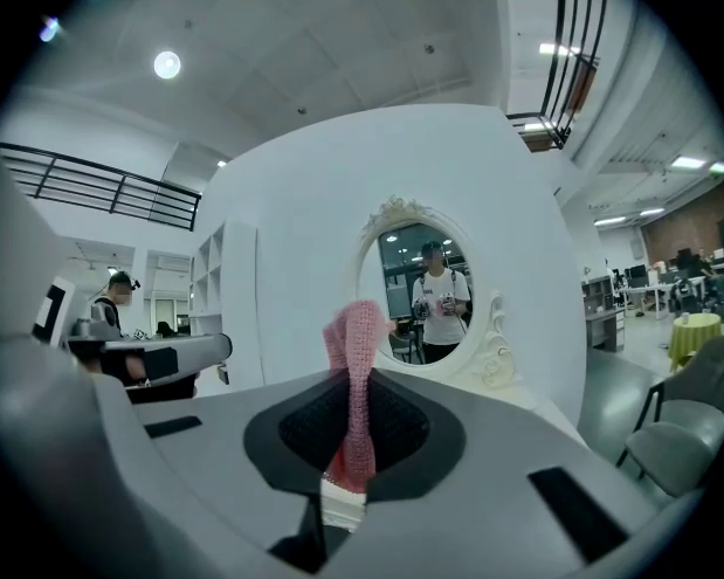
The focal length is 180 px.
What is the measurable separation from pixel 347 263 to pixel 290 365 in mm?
678

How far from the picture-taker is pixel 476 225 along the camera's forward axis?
1.931 ft

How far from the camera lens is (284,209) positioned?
1.07m

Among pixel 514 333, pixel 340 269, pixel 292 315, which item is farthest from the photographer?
pixel 292 315

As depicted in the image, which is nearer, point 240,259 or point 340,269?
point 340,269

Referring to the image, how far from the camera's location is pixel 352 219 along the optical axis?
2.720ft

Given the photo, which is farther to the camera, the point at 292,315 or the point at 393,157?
the point at 292,315

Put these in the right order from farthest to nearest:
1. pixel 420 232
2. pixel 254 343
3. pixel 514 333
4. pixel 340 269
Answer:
pixel 254 343, pixel 340 269, pixel 420 232, pixel 514 333

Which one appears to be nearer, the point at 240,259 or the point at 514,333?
the point at 514,333

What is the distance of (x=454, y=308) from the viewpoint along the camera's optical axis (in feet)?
2.08

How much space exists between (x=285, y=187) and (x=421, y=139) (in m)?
0.93

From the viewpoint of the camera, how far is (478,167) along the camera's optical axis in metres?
0.59

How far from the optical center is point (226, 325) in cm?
95.4

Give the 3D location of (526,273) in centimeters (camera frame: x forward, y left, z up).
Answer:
(49.6, -59.6, 5.4)

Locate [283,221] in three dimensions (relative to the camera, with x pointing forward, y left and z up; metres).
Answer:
(1.064, 0.520, 0.446)

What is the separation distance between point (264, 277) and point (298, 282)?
1.078ft

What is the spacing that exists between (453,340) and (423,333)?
0.12 metres

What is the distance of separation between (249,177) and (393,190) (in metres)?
1.45

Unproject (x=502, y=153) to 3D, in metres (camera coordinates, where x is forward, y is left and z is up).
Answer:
(0.547, -0.644, 0.616)

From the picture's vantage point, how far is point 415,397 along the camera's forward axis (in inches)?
2.76

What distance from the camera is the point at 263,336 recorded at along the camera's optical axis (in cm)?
106.2

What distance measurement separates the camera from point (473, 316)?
573 millimetres

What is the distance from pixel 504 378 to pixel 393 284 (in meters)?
0.57
